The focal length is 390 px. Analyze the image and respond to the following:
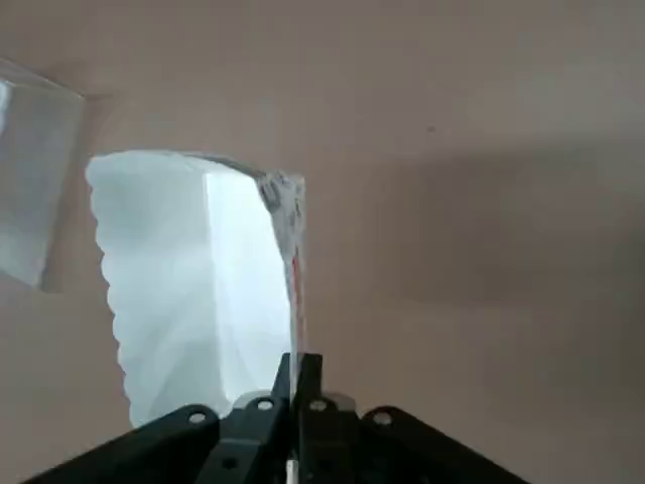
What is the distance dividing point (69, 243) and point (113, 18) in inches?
9.30

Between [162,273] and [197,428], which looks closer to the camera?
[197,428]

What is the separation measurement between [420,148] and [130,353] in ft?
0.912

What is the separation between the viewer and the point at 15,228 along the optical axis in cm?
42.9

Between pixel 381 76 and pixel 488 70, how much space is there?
3.51 inches

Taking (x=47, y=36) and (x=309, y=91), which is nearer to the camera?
(x=309, y=91)

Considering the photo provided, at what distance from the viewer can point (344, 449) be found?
0.271ft

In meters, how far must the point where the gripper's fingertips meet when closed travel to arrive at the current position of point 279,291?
0.060

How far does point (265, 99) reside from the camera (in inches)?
14.22

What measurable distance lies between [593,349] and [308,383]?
356 mm

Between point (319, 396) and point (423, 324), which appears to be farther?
point (423, 324)

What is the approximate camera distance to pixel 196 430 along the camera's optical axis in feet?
0.324

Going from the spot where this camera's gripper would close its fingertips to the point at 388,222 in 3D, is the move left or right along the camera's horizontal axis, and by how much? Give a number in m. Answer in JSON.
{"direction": "right", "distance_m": 0.069}

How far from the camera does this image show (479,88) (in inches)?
13.02

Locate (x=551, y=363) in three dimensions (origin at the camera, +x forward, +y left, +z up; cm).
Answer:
(37.4, -22.0, -11.2)

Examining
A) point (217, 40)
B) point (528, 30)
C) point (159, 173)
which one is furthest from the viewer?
point (217, 40)

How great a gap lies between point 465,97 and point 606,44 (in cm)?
11.1

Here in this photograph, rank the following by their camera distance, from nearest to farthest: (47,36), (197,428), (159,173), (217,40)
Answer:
1. (197,428)
2. (159,173)
3. (217,40)
4. (47,36)

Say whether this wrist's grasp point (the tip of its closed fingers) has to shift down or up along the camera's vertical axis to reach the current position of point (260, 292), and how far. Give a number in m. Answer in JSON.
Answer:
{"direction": "up", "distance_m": 0.026}

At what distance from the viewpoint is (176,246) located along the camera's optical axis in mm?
210

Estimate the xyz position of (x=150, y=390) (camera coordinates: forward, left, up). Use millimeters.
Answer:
(219, 98, -81)

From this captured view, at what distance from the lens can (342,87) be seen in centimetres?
34.8

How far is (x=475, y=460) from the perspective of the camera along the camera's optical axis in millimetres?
87

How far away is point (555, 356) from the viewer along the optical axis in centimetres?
37.2

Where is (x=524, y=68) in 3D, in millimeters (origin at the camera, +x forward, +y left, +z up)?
(322, -166, 149)

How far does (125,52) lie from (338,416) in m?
0.404

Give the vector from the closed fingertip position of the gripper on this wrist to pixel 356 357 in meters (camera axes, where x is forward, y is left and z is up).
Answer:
(0.249, -0.041, -0.063)
